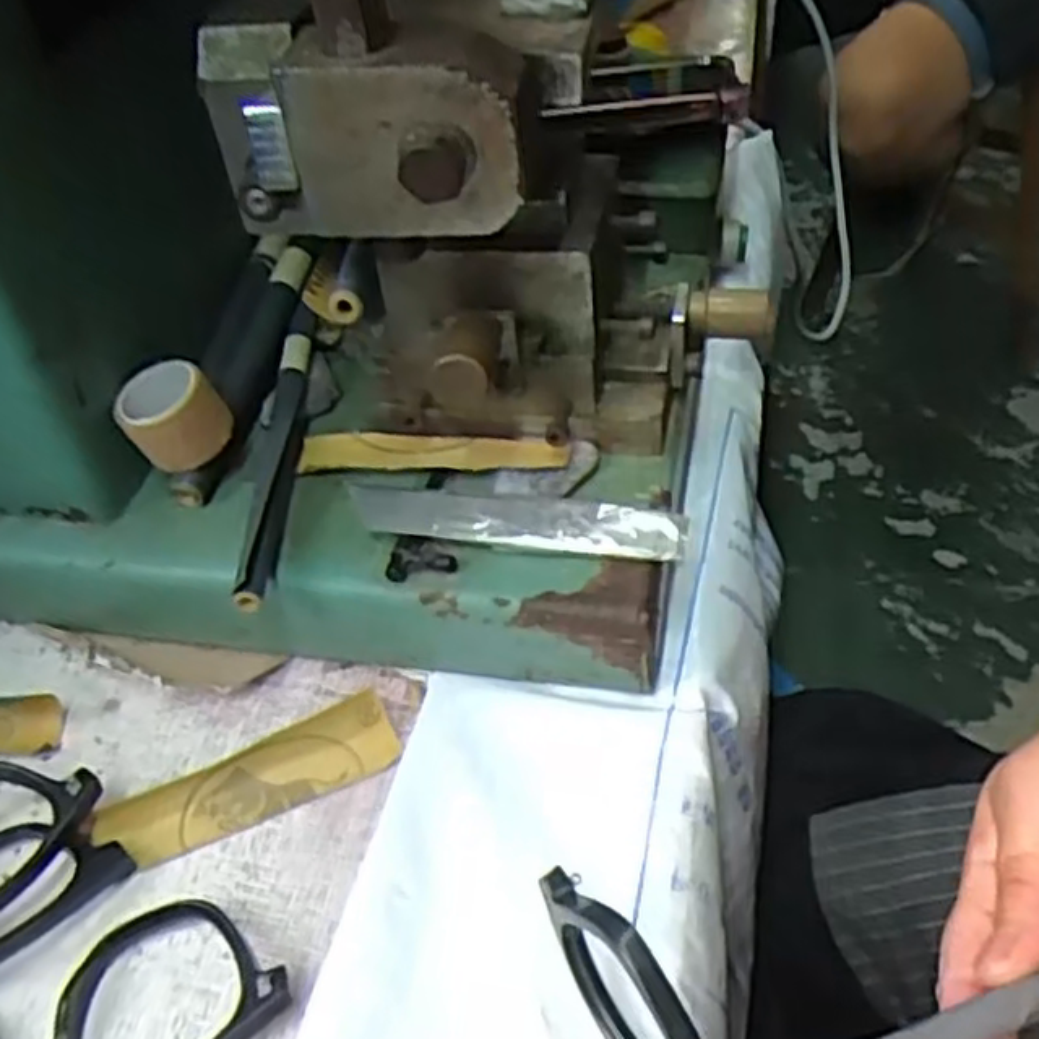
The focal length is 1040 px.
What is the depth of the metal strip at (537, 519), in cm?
34.8
